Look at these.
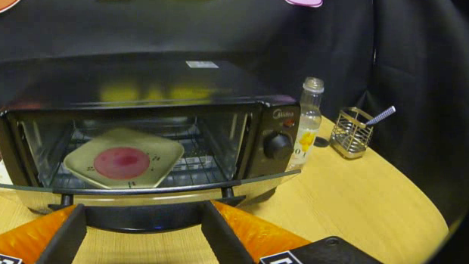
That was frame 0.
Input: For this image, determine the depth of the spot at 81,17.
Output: approximately 404 mm
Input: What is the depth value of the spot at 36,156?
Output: approximately 201 mm
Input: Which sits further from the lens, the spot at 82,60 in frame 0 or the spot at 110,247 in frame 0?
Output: the spot at 82,60 in frame 0
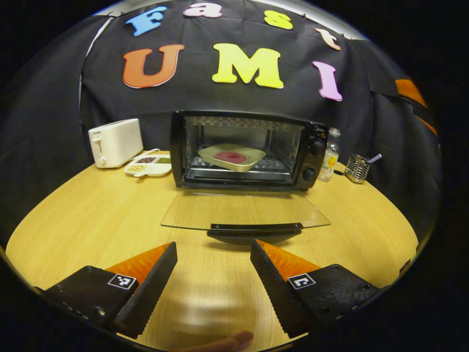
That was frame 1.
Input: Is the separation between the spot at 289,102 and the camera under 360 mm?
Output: no
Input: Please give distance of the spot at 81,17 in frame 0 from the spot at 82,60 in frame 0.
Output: approximately 119 mm
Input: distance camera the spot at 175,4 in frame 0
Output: approximately 488 mm
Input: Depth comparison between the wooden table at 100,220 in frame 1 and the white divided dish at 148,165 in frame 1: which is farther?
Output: the white divided dish
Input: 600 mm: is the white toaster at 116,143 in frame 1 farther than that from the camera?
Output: no
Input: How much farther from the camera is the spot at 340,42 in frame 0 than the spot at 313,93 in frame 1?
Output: 149 mm
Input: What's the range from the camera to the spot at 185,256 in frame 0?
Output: approximately 252 mm
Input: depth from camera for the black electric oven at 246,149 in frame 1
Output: approximately 428 mm
